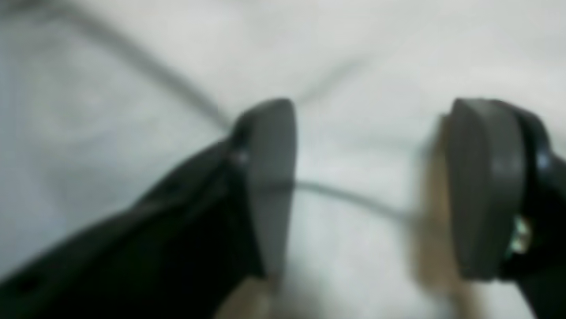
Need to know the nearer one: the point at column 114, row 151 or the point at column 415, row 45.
The point at column 415, row 45 is in front.

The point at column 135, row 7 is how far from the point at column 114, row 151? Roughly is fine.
Somewhere around 38 millimeters.

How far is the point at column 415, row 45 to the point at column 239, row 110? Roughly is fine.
approx 50 millimeters

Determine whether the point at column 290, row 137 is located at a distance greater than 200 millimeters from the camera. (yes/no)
no

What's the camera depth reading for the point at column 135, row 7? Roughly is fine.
It's 116 millimeters away.

